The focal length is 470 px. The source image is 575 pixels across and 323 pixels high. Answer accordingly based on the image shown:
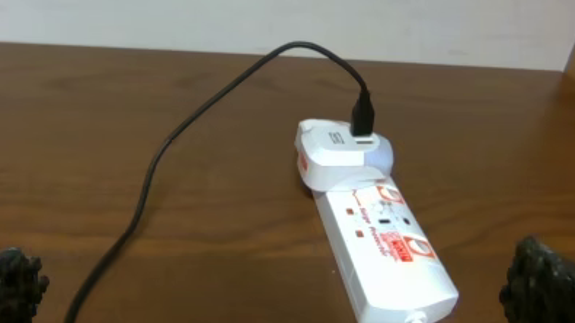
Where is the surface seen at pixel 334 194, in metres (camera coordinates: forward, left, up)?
(0.354, -0.034, -0.023)

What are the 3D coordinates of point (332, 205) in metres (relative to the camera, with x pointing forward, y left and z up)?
(0.346, -0.032, -0.031)

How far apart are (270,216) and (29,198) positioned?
181 mm

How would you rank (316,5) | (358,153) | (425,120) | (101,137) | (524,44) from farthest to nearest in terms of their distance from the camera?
(524,44) > (316,5) > (425,120) > (101,137) > (358,153)

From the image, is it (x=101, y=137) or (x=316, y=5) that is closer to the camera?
(x=101, y=137)

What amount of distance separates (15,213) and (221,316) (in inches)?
6.76

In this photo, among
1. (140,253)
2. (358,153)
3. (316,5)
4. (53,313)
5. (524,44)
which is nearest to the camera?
(53,313)

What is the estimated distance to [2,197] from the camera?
342mm

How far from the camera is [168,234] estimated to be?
13.21 inches

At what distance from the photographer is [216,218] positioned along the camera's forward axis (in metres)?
0.356

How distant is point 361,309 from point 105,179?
0.220 metres

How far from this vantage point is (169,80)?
1.746 ft

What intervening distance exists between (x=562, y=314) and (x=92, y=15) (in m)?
0.588

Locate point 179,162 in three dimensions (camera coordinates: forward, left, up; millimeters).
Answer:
(407, 94, 0)

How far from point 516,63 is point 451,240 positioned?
1.439 ft

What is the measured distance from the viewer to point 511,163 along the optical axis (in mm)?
477

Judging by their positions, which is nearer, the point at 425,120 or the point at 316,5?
the point at 425,120

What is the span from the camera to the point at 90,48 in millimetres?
577

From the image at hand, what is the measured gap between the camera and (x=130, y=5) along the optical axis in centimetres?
55.6

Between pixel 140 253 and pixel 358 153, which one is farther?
pixel 358 153

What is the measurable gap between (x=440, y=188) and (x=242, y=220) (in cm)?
18.3

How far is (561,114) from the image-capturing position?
589 millimetres

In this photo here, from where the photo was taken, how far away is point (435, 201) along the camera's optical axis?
41.1 centimetres
